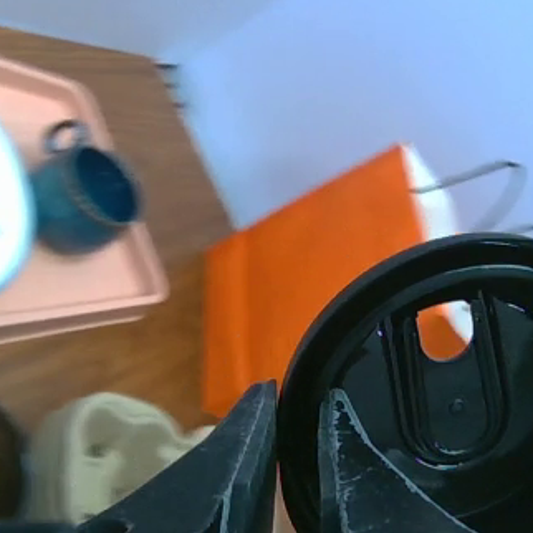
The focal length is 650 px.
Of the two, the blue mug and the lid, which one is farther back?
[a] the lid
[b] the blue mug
b

